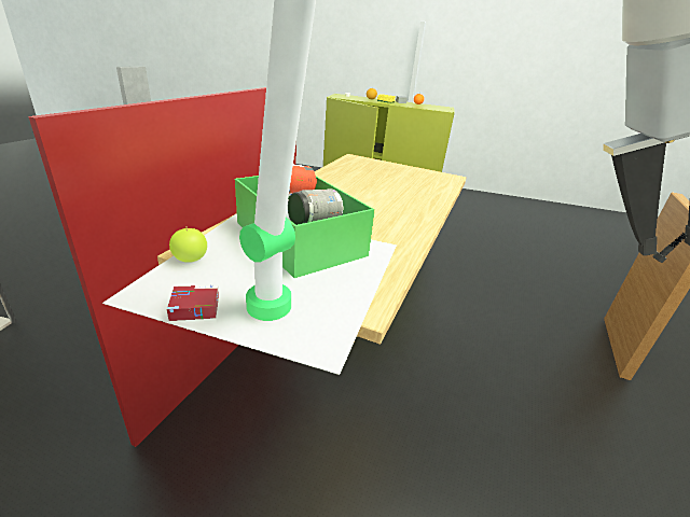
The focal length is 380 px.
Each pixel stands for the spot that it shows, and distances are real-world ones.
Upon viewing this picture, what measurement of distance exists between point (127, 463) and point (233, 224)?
0.92 meters

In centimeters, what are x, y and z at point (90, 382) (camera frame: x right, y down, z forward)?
(-101.9, 49.8, 153.7)

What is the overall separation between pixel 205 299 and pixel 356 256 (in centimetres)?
35.1

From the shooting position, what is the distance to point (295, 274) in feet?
2.61

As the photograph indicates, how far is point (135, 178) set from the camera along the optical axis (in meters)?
1.04

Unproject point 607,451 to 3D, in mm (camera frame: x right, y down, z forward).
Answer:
(996, 734, 1459)

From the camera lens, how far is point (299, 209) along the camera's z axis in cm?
81.8

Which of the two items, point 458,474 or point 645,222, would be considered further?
point 458,474

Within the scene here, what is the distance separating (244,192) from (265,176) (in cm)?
38.8

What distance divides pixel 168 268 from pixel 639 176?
77.7 cm

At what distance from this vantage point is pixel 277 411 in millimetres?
1492

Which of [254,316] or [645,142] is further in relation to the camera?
[254,316]

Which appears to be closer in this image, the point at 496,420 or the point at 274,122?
the point at 274,122

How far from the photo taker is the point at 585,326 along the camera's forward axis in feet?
6.99

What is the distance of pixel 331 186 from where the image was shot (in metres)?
0.96

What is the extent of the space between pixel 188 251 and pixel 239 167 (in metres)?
0.74

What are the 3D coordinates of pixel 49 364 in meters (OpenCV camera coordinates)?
(-1.230, 0.442, 1.599)

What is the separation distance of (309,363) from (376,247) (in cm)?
42.3

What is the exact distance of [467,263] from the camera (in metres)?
2.65

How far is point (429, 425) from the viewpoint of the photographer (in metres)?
1.49

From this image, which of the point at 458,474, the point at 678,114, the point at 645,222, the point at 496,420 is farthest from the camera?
the point at 496,420

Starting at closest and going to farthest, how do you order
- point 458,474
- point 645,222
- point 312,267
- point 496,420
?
1. point 645,222
2. point 312,267
3. point 458,474
4. point 496,420

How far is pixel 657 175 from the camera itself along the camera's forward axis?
27.5 centimetres
